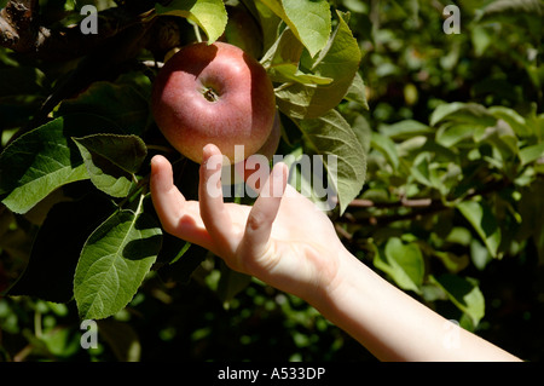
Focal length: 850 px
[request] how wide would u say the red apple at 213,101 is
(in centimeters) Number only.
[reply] 7.5
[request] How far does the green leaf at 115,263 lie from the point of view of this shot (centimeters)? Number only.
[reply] 49.7
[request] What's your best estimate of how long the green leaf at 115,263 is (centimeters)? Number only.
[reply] 7.1
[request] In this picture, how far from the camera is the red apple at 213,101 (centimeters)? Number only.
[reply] 51.8
